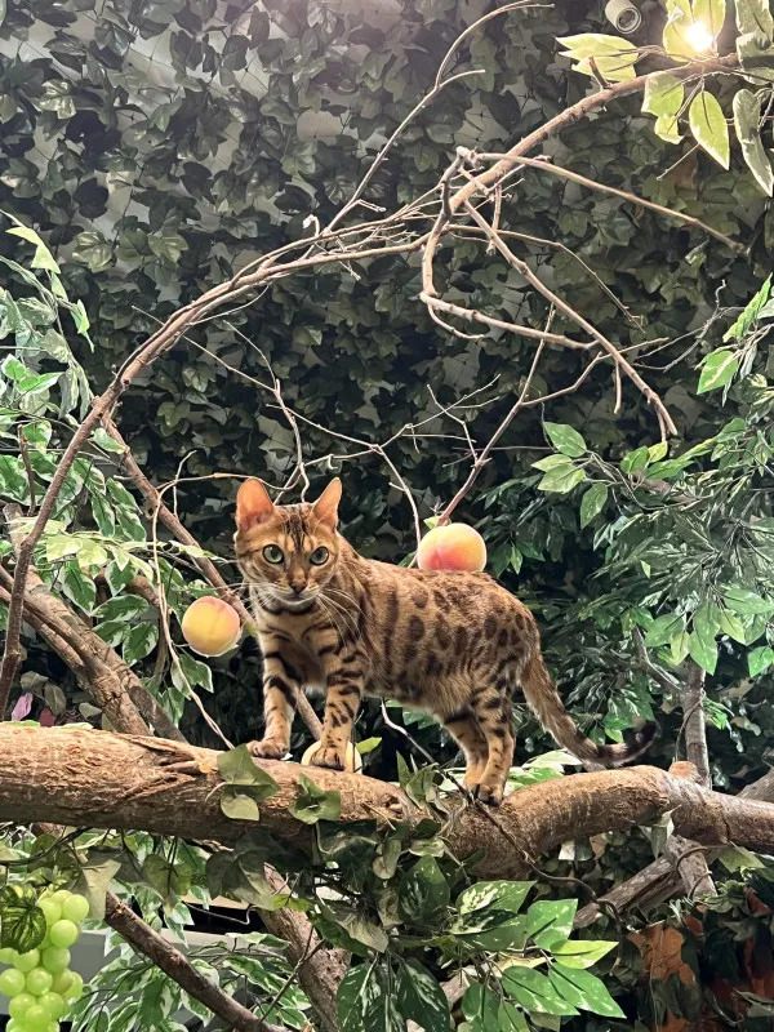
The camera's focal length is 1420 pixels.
As the crow flies, the artificial peach @ <452, 548> to the bengal cat @ <394, 643> is 0.2 m.
